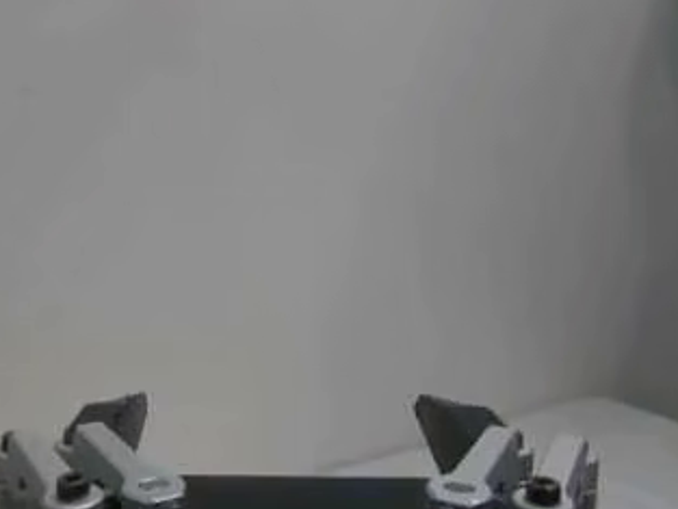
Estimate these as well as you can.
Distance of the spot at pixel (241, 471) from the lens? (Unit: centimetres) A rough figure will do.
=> 70 cm
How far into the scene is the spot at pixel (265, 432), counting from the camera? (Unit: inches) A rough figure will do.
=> 28 in
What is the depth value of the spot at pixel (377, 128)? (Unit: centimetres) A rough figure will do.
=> 73 cm
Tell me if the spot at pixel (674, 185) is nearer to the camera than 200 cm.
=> Yes
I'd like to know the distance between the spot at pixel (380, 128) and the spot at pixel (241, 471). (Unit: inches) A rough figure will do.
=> 15 in
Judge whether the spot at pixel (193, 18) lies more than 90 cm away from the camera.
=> No
